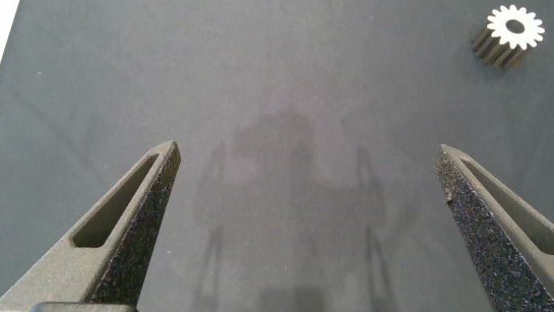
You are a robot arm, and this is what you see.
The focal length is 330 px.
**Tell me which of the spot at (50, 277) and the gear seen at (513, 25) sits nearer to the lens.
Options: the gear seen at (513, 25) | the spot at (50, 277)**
the spot at (50, 277)

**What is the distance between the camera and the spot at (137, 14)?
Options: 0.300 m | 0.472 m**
0.300 m

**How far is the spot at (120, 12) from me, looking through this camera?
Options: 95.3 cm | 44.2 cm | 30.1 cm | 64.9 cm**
30.1 cm

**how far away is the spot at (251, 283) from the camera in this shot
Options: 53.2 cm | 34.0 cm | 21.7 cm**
21.7 cm

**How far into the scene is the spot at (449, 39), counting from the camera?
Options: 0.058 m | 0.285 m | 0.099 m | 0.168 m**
0.285 m

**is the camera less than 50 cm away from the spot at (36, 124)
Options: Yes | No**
Yes

